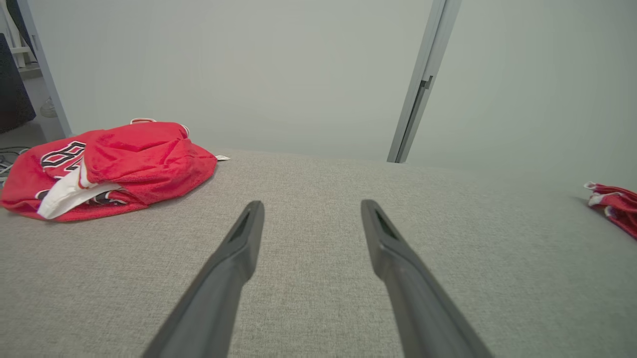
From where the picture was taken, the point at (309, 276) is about 21.7 centimeters away.
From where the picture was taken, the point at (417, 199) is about 34.2 centimeters away.
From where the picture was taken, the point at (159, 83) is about 64.2 centimeters away.
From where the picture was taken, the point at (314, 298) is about 20.0 centimeters away.
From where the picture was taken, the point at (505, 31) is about 59.8 centimeters away.
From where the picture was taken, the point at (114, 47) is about 59.0 centimeters away.
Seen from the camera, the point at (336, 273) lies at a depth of 22.3 centimeters.
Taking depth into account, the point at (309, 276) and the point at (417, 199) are 20.3 centimeters apart.
